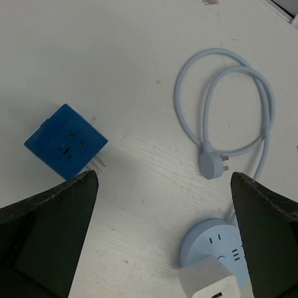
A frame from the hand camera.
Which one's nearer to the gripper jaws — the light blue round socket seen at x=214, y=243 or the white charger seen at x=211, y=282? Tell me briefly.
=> Nearer: the white charger
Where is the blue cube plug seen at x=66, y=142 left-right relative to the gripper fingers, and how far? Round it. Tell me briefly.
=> Close to 10 centimeters to the left.
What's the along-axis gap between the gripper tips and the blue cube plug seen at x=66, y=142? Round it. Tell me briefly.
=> 8 centimeters.
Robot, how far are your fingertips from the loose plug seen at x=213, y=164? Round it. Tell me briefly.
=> Roughly 19 centimeters.
